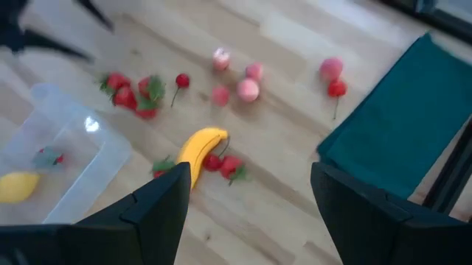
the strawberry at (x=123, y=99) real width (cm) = 3.2
